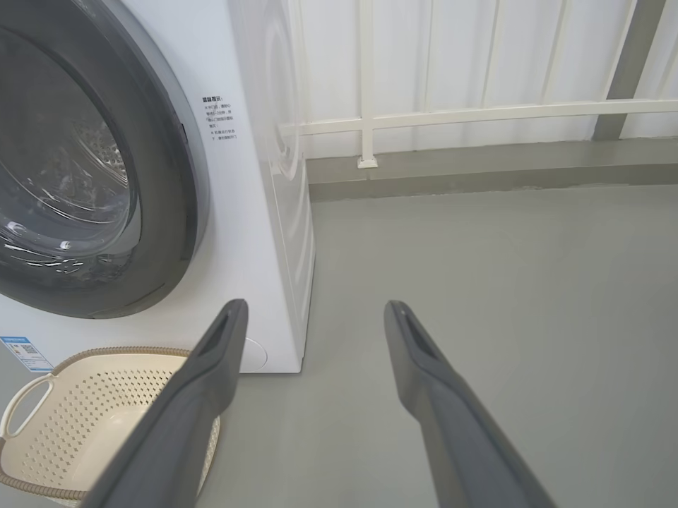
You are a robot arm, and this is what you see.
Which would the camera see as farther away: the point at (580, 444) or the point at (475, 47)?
The point at (475, 47) is further.
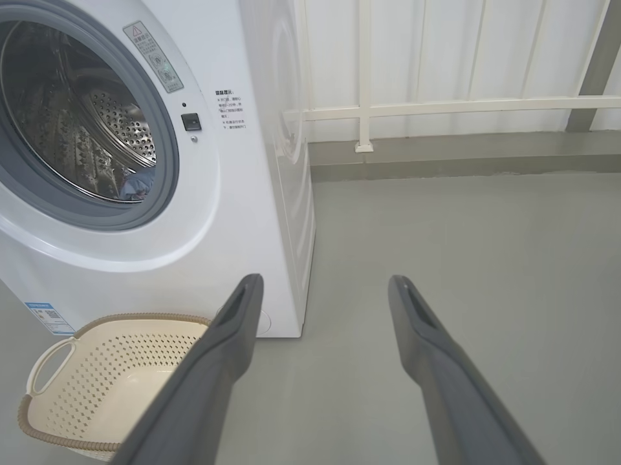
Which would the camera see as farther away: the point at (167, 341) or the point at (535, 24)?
The point at (535, 24) is further.
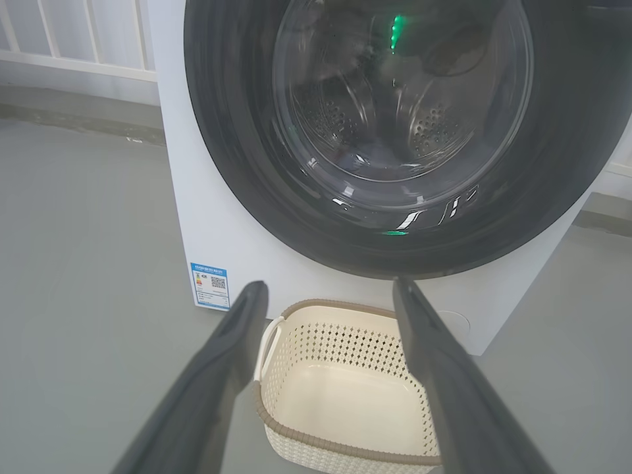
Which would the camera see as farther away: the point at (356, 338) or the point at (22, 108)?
The point at (22, 108) is further.
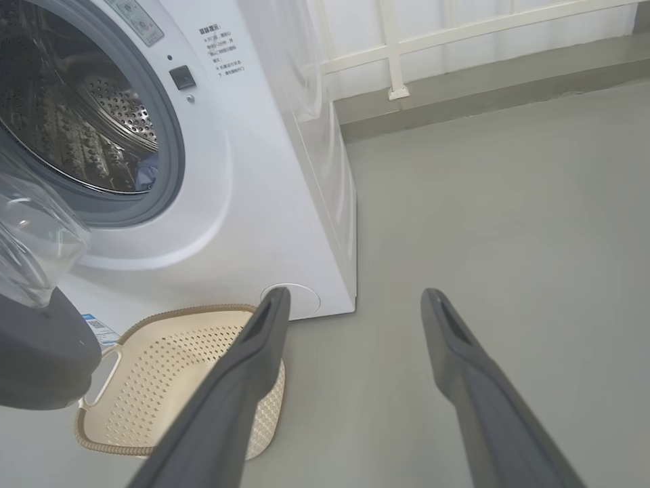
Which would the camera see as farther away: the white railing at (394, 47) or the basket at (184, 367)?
The white railing is further.
